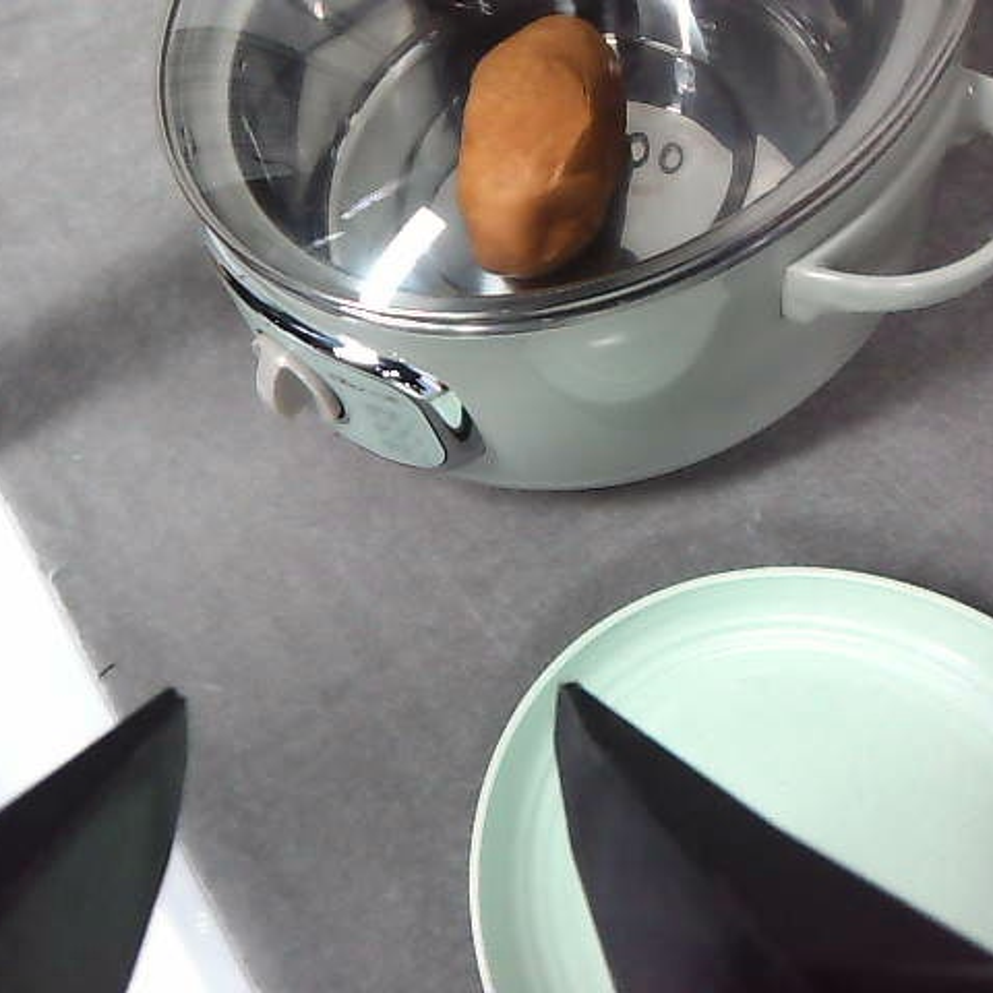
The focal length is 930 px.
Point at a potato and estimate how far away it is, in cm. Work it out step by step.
Pixel: (545, 112)
Endpoints: (462, 145), (625, 145)
Size in the image = 625 - 462 = 163 px
Real size ≈ 5.6 cm
Depth = focal length × real size / size in the image = 930 × 5.6 / 163 = 32.0 cm
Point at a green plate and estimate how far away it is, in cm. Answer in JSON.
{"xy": [843, 698], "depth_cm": 30.3}
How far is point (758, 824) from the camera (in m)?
0.088
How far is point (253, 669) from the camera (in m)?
0.379
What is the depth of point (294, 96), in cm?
36.5
